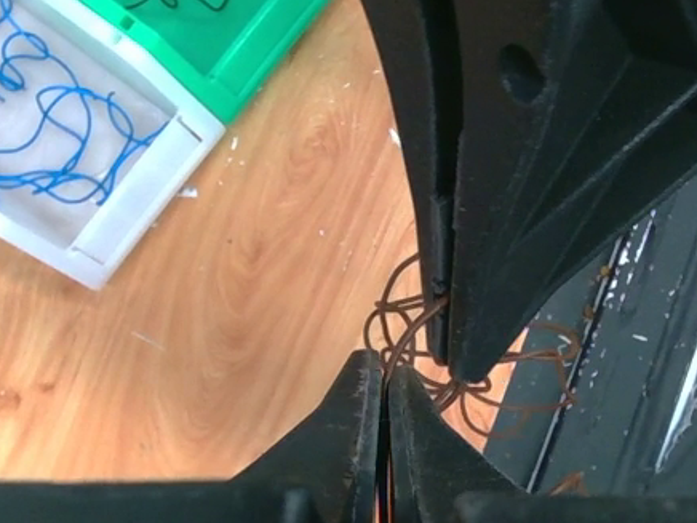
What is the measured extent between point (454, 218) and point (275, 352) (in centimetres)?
30.3

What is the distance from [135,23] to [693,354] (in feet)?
1.212

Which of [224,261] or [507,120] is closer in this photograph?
[507,120]

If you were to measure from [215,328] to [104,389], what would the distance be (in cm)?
7.5

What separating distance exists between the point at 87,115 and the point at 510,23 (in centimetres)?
39.4

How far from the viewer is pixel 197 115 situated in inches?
15.63

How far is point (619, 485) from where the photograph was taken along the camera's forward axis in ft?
1.307

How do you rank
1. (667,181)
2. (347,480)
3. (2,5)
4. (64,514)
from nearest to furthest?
1. (64,514)
2. (347,480)
3. (667,181)
4. (2,5)

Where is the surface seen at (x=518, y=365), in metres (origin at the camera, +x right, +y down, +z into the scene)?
(0.105, 0.064, 0.416)

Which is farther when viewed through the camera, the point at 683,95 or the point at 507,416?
the point at 507,416

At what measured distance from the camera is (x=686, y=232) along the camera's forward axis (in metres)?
0.420

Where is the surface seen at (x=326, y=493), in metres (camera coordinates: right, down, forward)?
(-0.002, 0.026, 0.077)

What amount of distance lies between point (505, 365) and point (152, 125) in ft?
0.862

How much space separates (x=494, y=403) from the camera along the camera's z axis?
410mm

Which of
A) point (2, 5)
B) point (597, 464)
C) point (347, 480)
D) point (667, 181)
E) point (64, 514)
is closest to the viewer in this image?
point (64, 514)

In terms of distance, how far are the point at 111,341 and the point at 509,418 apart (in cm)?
24.5

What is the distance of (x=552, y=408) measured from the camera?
410 mm

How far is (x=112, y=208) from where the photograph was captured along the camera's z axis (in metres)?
0.390

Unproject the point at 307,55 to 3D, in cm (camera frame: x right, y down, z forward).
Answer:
(-2.5, -13.0, 44.6)

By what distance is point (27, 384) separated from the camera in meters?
0.420

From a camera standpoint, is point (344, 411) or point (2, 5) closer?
point (344, 411)

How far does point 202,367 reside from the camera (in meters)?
0.419

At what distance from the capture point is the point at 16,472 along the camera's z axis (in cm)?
41.3
